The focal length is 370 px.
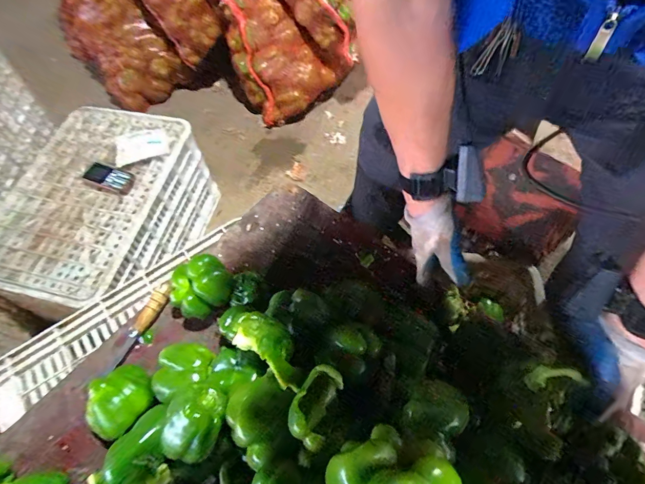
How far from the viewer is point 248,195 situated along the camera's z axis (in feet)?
3.658

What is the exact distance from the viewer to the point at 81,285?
701 millimetres

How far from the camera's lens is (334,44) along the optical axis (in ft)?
3.967

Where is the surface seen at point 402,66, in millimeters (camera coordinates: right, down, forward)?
(78, -172, 373)

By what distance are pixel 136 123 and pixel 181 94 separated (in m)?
0.533

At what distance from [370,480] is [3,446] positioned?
1.706 feet

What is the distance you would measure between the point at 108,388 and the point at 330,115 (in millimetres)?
1049

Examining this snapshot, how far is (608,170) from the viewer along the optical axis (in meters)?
0.466

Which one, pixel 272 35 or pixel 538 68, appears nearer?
pixel 538 68

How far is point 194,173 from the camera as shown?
3.172 feet

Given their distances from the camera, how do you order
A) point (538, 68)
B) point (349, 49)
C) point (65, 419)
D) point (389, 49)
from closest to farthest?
point (389, 49) < point (538, 68) < point (65, 419) < point (349, 49)

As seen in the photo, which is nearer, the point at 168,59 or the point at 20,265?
the point at 20,265

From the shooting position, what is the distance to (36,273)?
28.42 inches

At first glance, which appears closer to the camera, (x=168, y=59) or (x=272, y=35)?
(x=272, y=35)

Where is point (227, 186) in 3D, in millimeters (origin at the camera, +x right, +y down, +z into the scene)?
(-286, -167, 1108)

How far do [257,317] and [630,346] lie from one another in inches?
15.47

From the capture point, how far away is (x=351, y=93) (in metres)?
1.277

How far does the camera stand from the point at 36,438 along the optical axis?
1.661ft

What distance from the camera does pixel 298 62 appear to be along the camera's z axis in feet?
3.764

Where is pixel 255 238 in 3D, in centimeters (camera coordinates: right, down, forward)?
(-11.9, -0.6, 65.8)

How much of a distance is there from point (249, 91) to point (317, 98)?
0.229 metres

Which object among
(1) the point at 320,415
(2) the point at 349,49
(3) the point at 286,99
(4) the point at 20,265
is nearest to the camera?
(1) the point at 320,415

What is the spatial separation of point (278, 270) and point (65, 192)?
0.576 meters
